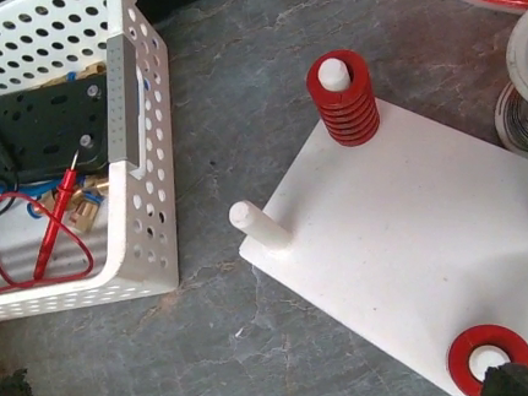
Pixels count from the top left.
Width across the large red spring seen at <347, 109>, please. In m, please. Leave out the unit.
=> 0.027
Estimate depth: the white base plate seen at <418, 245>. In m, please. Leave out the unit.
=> 0.246
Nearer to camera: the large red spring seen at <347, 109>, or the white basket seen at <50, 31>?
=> large red spring
